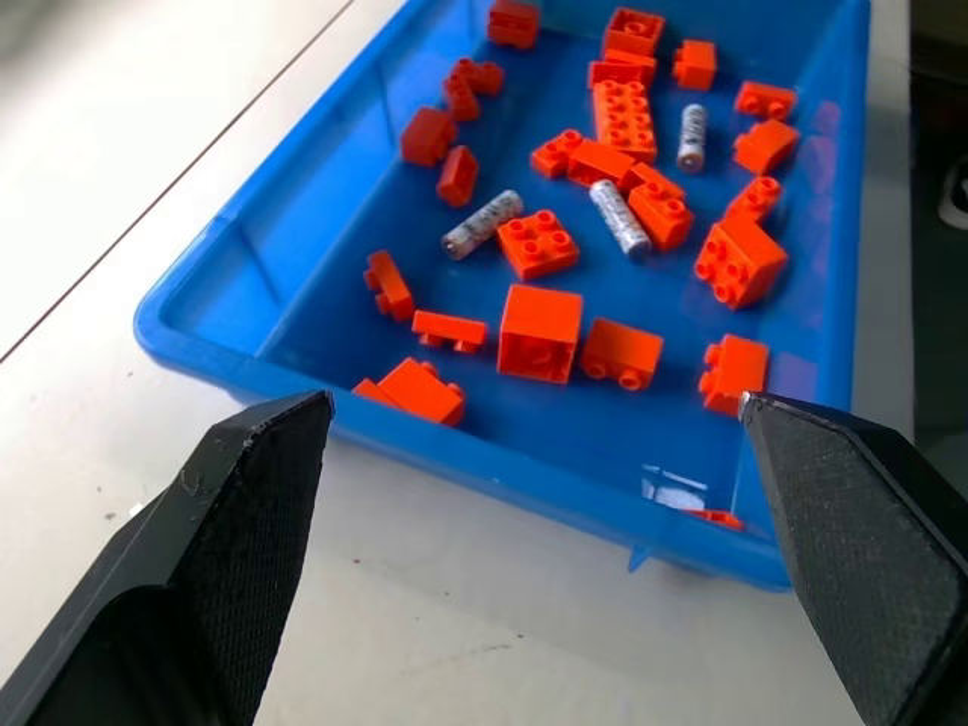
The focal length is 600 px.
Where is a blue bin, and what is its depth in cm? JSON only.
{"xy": [263, 310], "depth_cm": 24.1}
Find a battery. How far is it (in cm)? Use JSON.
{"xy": [478, 227], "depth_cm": 27.2}
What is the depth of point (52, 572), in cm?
20.0
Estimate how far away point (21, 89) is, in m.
0.326
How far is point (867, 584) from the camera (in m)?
0.067
